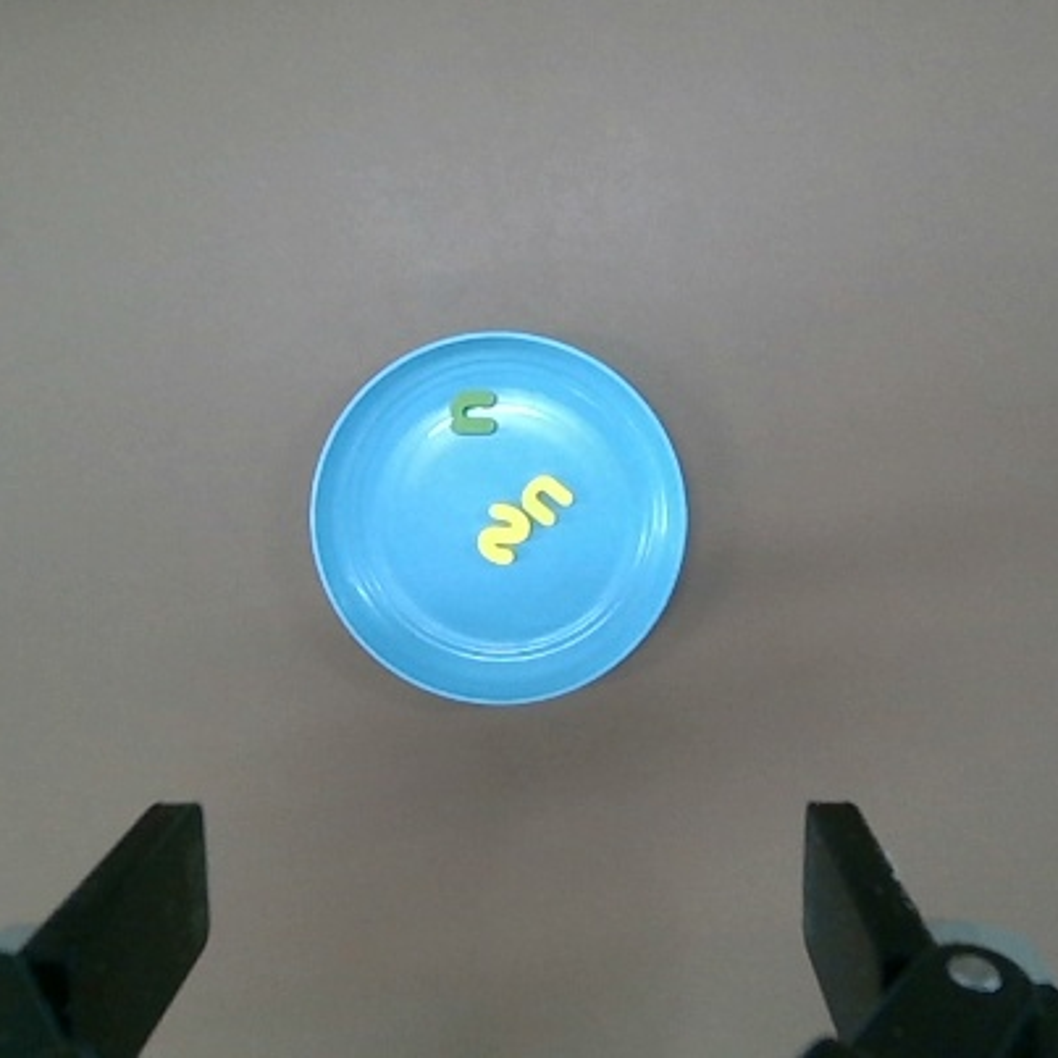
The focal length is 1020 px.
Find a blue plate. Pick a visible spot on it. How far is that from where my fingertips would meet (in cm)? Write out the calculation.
Where the fingertips would meet: at (508, 824), depth ≈ 16.4 cm
Blue plate: at (473, 626), depth ≈ 55.4 cm
Forward = object depth - fingertip depth = 55.4 - 16.4 = 39.0 cm
Right of the fingertips ≈ -4.3 cm
Down from the fingertips ≈ 3.9 cm
Distance = sqrt(forward^2 + right^2 + down^2) = sqrt(39.0^2 + (-4.3)^2 + 3.9^2) = 39.4 cm
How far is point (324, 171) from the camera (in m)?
0.546
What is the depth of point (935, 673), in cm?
56.7
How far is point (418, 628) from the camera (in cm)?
55.1
